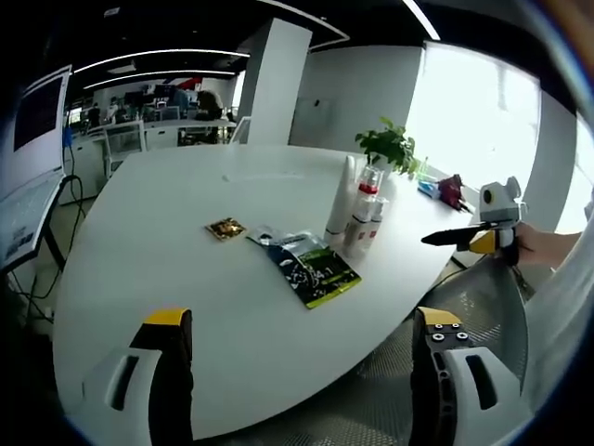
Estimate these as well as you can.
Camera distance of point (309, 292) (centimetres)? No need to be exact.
28cm.
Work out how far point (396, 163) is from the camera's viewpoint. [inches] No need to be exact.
39in.
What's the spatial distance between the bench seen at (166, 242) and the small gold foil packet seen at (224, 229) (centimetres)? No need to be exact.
12cm.
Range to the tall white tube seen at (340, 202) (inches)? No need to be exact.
14in.
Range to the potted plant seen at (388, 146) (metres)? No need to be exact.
0.94m.
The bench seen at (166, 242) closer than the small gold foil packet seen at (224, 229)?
Yes.
